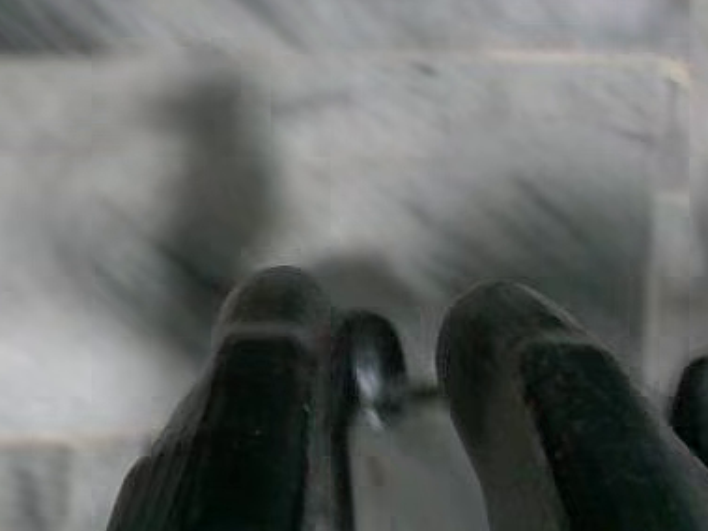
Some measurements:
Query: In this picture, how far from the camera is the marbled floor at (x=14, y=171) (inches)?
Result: 24.7 in
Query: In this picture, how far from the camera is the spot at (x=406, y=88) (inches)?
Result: 25.3 in
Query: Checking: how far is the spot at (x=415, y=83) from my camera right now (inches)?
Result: 25.3 in
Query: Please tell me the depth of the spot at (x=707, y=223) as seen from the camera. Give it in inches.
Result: 26.0 in
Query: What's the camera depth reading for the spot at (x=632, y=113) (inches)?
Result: 25.8 in
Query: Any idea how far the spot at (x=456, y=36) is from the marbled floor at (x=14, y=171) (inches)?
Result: 15.3 in
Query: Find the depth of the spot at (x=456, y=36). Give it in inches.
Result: 25.4 in
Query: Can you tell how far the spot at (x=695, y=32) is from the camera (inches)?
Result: 26.0 in
